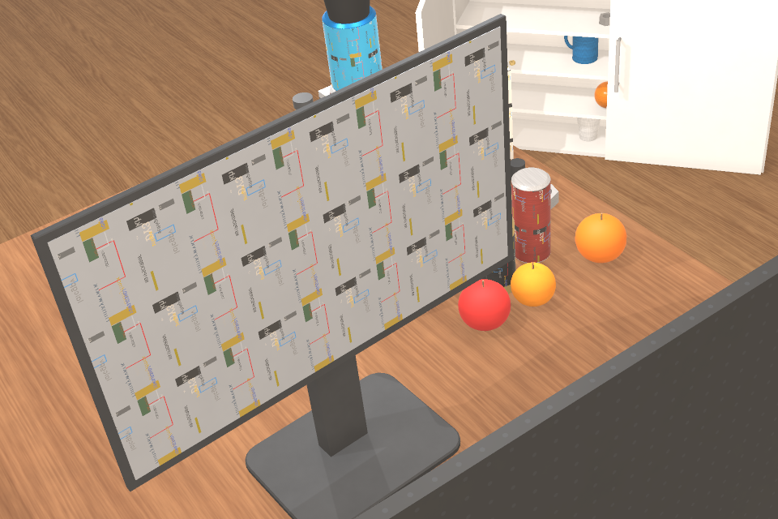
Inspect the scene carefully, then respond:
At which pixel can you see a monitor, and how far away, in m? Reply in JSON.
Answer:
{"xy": [296, 278], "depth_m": 1.099}

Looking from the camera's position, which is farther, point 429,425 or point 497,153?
point 429,425

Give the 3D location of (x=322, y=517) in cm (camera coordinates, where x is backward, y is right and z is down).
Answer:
(-121.9, -7.5, 28.9)

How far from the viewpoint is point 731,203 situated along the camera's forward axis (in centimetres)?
302.5

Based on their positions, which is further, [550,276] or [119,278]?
[550,276]

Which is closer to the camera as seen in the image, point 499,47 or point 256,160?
point 256,160

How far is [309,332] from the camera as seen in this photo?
1.148 meters

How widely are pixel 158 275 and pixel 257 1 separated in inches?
137.79

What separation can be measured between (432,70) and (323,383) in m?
0.371

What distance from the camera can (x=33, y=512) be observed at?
1.277m

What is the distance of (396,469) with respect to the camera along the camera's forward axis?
1.263 meters

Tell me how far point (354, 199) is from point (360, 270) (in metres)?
0.090

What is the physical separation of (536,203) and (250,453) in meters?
0.507

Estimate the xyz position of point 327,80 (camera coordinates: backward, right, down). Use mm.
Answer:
(-3770, -215, -618)

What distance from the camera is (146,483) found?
1.295m

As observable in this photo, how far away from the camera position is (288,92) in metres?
3.735

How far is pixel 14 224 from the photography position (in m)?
3.275

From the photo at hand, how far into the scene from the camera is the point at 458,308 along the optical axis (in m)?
1.483
